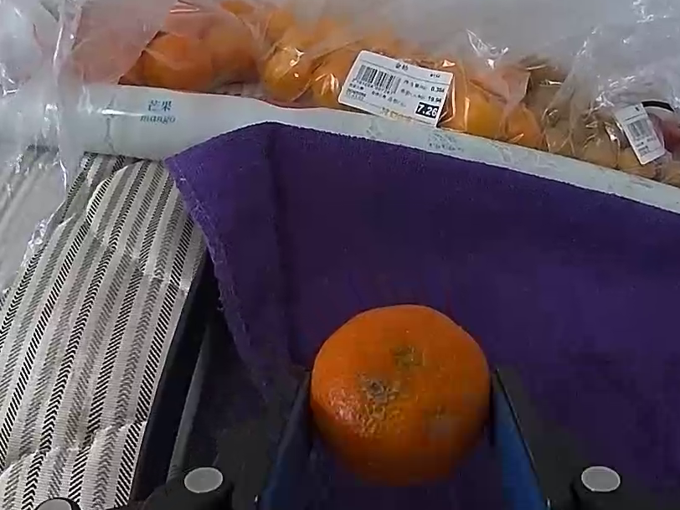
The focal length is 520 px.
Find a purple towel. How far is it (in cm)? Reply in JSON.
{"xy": [577, 273], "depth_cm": 22.8}
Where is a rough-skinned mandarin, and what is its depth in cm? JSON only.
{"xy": [401, 394], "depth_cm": 9.9}
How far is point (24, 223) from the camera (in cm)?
18.4
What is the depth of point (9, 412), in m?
0.13
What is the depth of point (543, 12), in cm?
30.4
